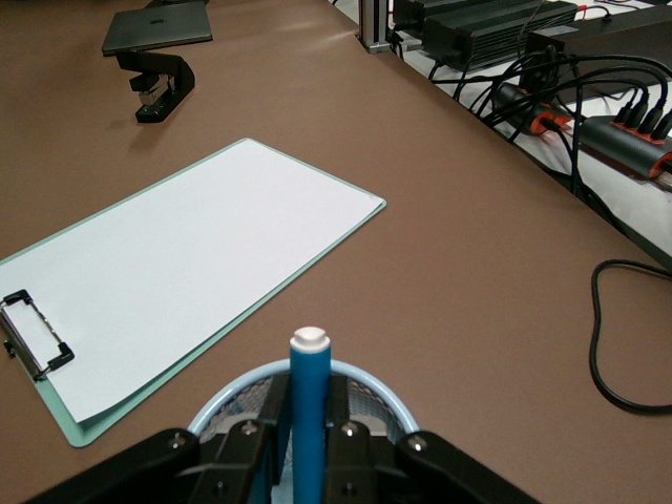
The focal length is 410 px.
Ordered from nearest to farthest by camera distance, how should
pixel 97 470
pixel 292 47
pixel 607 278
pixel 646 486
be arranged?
pixel 97 470
pixel 646 486
pixel 607 278
pixel 292 47

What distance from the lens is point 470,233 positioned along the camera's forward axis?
14.20 inches

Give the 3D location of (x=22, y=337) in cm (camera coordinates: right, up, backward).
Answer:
(-23.1, -6.1, -29.4)

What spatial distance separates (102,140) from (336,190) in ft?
1.11

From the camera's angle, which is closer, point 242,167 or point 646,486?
point 646,486

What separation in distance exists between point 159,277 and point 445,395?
9.53 inches

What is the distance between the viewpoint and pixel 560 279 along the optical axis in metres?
0.32

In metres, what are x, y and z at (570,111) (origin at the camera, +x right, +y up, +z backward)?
(0.279, 0.171, -0.483)

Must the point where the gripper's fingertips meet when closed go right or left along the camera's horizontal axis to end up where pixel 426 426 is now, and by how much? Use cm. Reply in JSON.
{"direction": "right", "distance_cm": 6.3}

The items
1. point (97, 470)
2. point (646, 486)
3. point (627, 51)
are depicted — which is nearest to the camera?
point (97, 470)

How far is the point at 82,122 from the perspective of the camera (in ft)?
1.87

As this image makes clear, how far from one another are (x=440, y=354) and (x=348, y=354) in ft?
0.20

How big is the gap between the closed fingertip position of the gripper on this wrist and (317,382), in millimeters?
22

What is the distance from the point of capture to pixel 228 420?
0.14m

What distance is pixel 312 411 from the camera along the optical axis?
14.8 centimetres

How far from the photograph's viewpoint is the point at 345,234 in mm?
365

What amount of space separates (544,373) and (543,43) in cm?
45.8

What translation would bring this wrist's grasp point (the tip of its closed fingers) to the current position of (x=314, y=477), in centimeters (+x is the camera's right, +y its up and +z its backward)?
(0.2, -2.5, 1.1)

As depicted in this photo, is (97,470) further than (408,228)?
No

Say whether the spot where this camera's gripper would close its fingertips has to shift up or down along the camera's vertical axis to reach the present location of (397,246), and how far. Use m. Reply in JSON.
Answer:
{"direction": "up", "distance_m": 0.066}

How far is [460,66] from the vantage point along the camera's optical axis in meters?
0.65

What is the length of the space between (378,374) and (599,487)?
0.429 ft

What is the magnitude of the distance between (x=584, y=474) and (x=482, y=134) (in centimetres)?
37.8

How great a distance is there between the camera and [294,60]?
0.71m

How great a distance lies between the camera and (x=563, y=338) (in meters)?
0.28

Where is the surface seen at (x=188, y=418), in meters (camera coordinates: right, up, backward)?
(-0.093, -0.102, -0.250)

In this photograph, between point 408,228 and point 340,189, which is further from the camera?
point 340,189
